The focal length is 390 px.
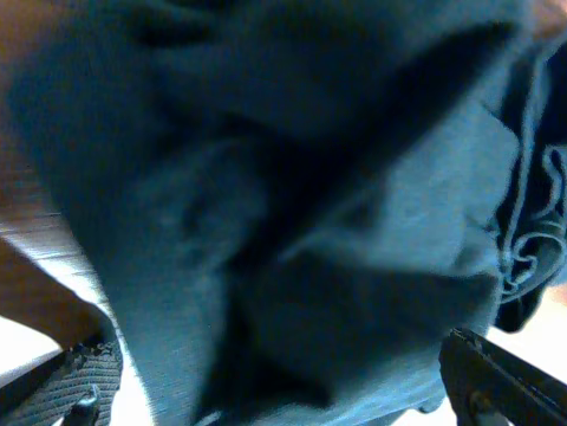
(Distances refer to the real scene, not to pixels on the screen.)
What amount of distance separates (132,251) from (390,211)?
2.88 inches

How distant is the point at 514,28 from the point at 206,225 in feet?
0.423

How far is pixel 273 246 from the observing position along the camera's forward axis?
0.107m

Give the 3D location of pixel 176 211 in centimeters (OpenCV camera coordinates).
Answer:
(-2.6, 0.0, 9.2)

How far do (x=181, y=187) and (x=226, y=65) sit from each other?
0.030 metres

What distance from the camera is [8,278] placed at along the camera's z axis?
7.7cm

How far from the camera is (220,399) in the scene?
0.113 metres

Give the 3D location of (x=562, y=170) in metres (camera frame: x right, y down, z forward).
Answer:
(0.118, -0.018, 0.162)

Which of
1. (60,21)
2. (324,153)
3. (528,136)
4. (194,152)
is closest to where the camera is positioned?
(60,21)

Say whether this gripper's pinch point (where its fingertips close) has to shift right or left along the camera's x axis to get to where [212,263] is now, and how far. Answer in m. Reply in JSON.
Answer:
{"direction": "left", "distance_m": 0.017}

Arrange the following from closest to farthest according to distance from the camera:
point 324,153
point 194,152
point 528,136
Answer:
point 194,152 → point 324,153 → point 528,136

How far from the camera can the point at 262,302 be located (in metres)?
0.108

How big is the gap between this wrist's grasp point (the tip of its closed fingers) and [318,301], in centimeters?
2.2

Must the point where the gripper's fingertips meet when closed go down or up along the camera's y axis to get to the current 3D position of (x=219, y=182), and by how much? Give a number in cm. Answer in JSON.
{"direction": "up", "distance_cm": 4.1}

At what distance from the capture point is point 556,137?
16.1 centimetres

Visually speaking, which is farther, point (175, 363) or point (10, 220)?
point (175, 363)

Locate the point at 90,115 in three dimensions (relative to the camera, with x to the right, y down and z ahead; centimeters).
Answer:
(-3.9, -2.0, 7.7)

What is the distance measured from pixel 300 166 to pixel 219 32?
0.040 m

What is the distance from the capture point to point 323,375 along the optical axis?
4.30 inches

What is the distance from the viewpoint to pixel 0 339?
0.259ft

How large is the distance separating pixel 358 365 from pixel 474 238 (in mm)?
74

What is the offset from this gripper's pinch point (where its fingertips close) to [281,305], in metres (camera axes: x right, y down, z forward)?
(0.001, -0.007, 0.014)

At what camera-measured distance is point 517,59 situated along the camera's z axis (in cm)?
13.9

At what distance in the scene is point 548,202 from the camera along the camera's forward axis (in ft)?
0.533

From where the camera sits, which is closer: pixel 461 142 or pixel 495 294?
pixel 461 142

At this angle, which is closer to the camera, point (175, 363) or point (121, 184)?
point (121, 184)

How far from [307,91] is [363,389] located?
8.6 cm
